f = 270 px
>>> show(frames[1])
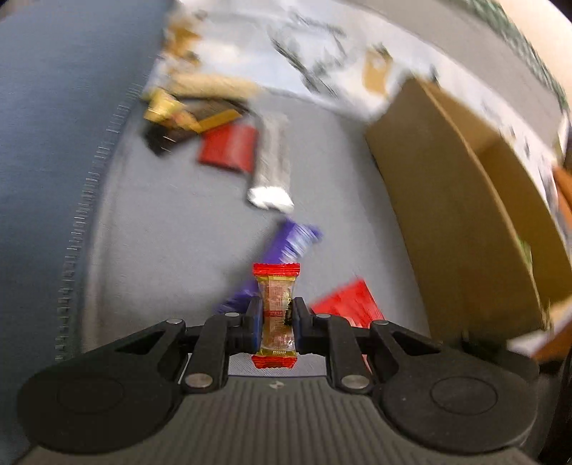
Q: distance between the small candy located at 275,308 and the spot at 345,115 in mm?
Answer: They're about 363 mm apart.
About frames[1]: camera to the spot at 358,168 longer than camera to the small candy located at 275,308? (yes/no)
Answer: yes
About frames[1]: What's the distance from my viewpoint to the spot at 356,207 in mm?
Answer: It's about 297 mm away.
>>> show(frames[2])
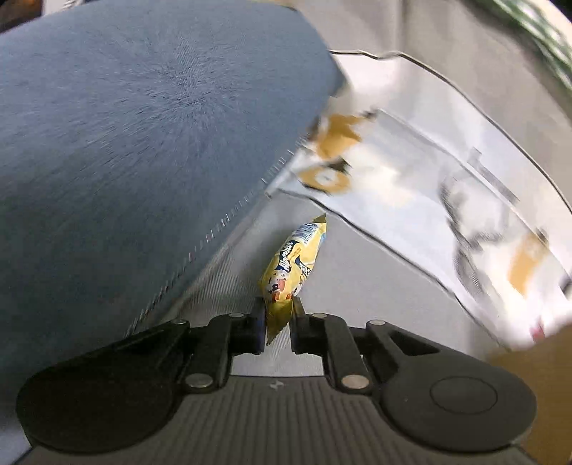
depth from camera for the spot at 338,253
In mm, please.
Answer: About 246 mm from the camera.
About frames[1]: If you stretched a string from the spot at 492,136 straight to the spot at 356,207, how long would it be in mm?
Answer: Close to 366 mm.
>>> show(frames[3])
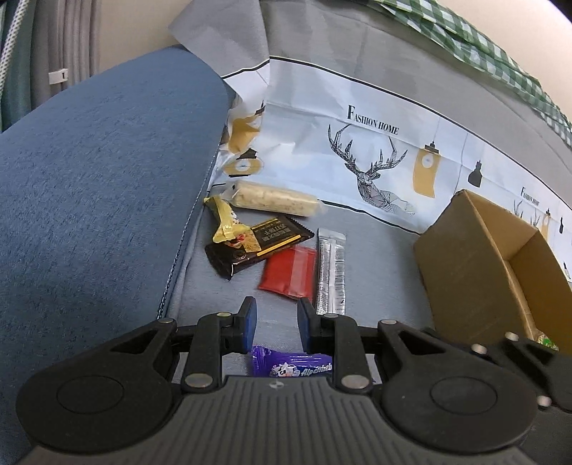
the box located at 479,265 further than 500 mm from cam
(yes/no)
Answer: no
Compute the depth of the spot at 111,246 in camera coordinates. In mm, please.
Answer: It's 121 mm away.
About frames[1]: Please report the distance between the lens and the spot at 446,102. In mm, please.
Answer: 305 mm from the camera.
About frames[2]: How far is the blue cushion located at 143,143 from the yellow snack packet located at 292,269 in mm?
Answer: Close to 101 mm.
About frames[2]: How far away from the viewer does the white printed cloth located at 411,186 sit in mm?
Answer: Looks like 355 mm.
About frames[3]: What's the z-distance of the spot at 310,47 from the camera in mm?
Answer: I'd estimate 385 mm.
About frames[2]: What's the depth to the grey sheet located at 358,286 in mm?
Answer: Maybe 231 mm.
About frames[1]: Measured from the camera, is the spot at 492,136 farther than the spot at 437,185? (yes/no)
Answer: yes
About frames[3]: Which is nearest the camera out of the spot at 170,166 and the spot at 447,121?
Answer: Should be the spot at 170,166.
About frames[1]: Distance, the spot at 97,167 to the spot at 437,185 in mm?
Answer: Straight line: 330 mm.
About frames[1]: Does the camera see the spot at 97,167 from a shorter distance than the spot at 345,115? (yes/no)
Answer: yes
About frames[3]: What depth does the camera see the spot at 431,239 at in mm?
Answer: Depth: 352 mm.
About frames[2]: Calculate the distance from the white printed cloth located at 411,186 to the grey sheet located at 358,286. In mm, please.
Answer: They're about 215 mm apart.
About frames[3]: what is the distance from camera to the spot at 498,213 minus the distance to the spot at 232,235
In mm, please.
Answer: That's about 49 mm.
